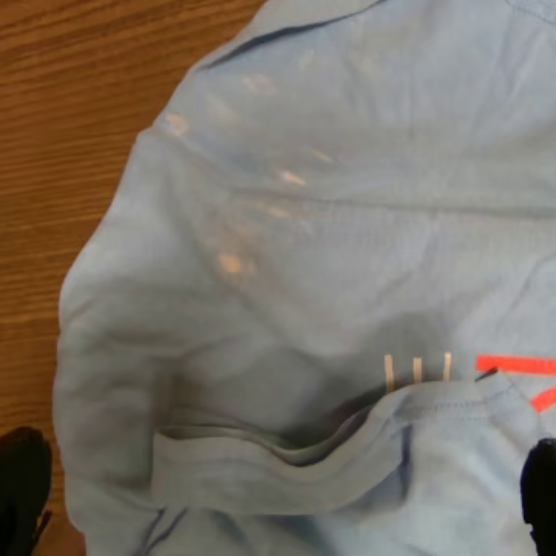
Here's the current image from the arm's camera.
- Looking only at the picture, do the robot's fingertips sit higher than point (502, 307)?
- No.
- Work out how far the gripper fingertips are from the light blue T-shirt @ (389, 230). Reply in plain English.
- The light blue T-shirt lies roughly 15.0 centimetres from the fingertips.
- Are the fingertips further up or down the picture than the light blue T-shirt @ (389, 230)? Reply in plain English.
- The fingertips are further down in the picture.
